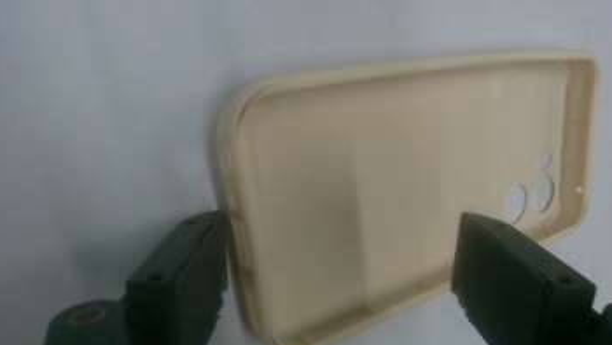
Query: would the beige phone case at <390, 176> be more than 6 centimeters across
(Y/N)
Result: Y
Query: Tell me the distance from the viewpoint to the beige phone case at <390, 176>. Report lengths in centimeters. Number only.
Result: 13.1
